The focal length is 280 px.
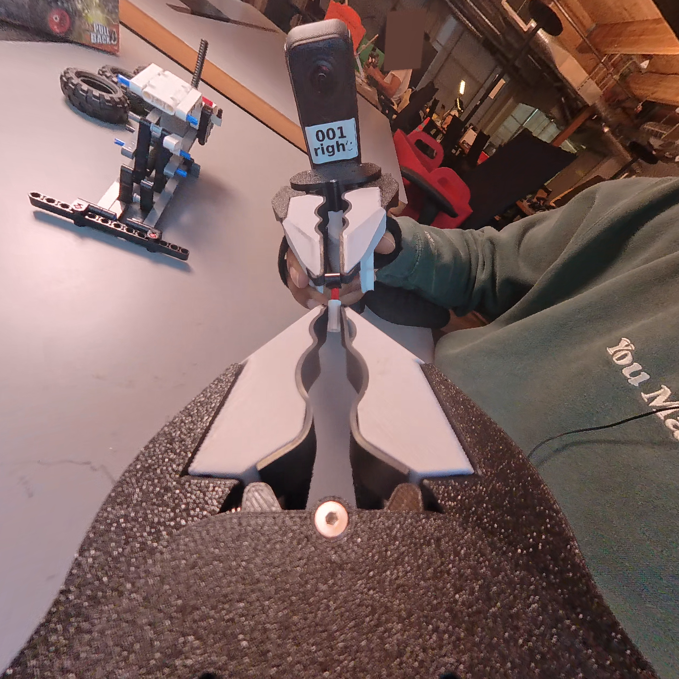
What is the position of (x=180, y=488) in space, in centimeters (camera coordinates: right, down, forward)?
(-3.4, 3.2, 6.0)

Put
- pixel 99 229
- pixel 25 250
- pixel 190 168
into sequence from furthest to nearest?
pixel 190 168, pixel 99 229, pixel 25 250

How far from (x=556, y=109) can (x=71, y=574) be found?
716.9 cm

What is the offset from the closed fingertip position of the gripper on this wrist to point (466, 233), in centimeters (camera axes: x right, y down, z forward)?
(17.8, -13.3, 24.4)

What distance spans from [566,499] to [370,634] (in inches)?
9.39

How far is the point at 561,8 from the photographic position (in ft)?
13.746

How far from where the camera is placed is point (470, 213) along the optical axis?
1017mm

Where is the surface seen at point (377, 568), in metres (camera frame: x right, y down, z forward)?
(0.006, 0.037, 0.046)

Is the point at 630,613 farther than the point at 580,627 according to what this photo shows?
Yes

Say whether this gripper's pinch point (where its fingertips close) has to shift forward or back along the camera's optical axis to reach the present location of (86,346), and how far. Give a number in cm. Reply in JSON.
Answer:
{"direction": "forward", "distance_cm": 2.2}

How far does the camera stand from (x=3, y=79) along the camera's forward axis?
0.266m

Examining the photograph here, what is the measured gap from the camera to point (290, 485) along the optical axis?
7.4cm

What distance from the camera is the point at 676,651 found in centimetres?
14.5

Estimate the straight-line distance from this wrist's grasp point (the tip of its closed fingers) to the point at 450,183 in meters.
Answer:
1.032

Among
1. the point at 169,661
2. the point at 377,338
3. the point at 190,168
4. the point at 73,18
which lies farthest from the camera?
the point at 73,18

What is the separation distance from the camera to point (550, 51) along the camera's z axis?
433.1cm

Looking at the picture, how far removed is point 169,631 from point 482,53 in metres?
6.719

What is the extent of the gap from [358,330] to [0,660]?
0.176 m

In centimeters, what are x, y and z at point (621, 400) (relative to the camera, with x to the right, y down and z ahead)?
(20.4, 4.4, 20.6)

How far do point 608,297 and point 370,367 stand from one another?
0.903 feet

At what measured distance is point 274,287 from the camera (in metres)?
0.297

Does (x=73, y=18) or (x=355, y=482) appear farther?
(x=73, y=18)

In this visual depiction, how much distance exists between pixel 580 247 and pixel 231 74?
24.97 inches

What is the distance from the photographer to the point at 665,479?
0.172 m

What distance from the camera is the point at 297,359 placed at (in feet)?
0.323

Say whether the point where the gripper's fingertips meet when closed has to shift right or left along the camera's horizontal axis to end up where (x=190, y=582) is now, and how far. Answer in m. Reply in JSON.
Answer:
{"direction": "left", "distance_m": 0.023}
